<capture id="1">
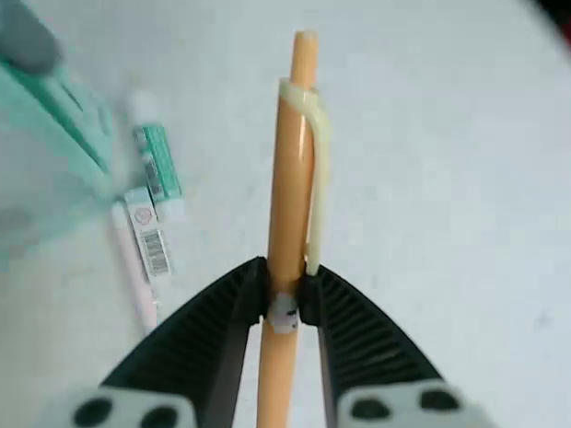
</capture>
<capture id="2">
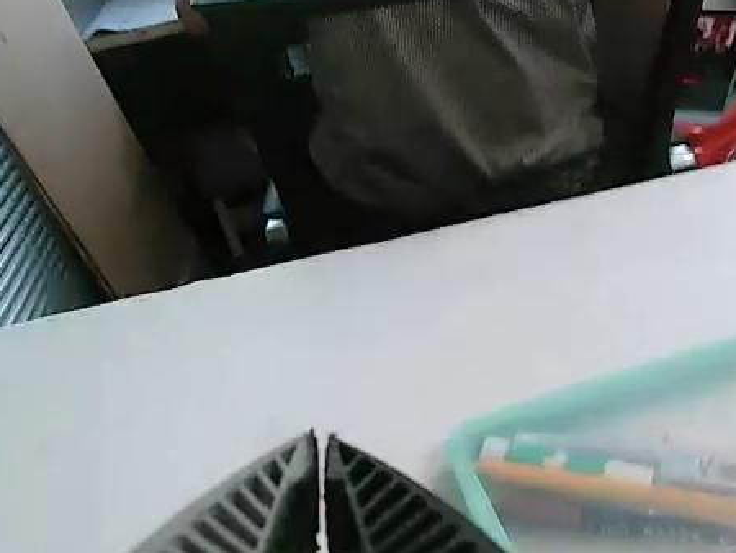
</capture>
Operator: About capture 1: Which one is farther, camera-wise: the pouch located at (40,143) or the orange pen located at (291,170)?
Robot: the pouch
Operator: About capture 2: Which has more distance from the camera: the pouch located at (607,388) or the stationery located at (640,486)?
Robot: the pouch
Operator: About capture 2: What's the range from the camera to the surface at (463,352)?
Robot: 47.3 centimetres
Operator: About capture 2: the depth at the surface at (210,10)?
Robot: 74.9 centimetres
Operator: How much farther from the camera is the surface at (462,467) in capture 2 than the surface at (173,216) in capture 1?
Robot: 9.4 centimetres
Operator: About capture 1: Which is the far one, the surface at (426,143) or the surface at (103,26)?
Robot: the surface at (426,143)
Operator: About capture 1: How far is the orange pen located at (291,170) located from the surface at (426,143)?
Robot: 24.6 centimetres
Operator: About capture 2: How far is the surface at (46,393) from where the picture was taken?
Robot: 52.3 centimetres
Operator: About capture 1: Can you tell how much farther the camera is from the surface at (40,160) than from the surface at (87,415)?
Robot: 20.7 centimetres
